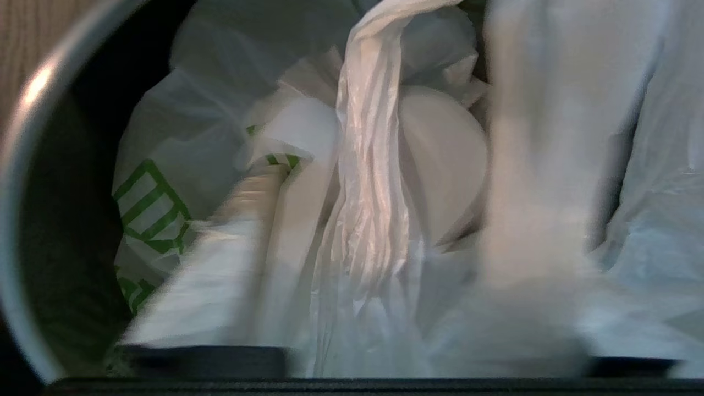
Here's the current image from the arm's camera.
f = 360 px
is the camera less than 10 cm away from point (38,32) -> no
